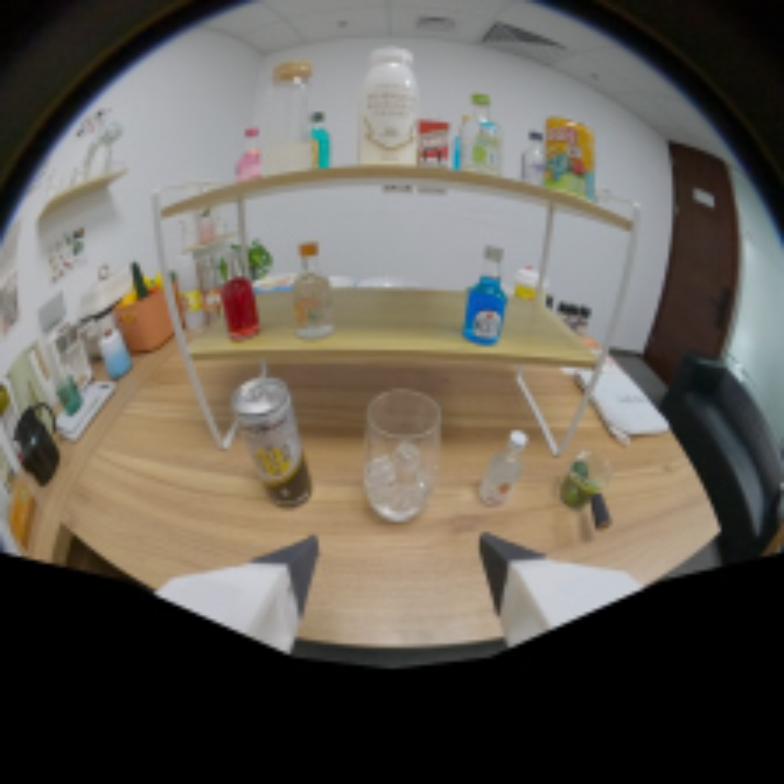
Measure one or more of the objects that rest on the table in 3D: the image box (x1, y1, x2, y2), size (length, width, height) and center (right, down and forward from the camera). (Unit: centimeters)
silver beverage can: [231, 378, 312, 508]; [5.2, 5.0, 14.6]; [-11.5, 6.5, 28.8] cm
clear drinking glass: [364, 388, 441, 522]; [6.7, 6.4, 13.5]; [0.8, 7.4, 29.0] cm

